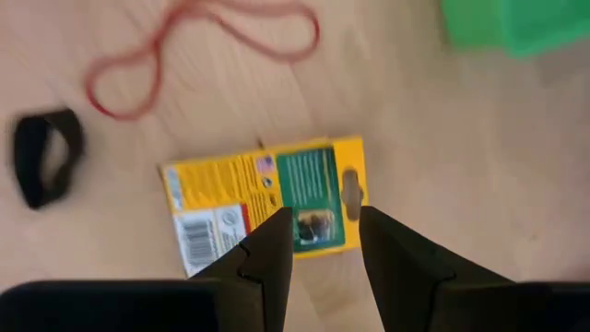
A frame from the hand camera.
> What's the depth to the yellow-and-green packet located at column 267, row 203? Give it in cm. A rough figure will do. Return JSON.
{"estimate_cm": 18}
> Depth-wise, how much farther is the point at column 315, row 277 than the point at column 3, row 302? Give it in cm. A rough figure will do. Return JSON.
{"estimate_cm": 17}
> Which is at a greater distance from the camera, the point at column 76, row 15 or the point at column 502, row 86? Return JSON.
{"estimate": "point at column 502, row 86"}
> Could you check if the point at column 208, row 226 is closer to the camera than 10 cm? Return JSON.
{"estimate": false}
> In this picture, how far from the camera is the point at column 69, row 81? Give it in cm. A rough figure will do. Return JSON.
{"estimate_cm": 17}
> Where along the depth axis is the point at column 139, row 218, counting from the camera? Give it in cm. A rough figure will do. Return JSON.
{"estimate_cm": 19}
> What's the straight distance from the point at column 3, row 302 over to the yellow-and-green packet located at column 267, row 203? Give it in cm. A rough figure will do. Return JSON.
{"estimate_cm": 15}
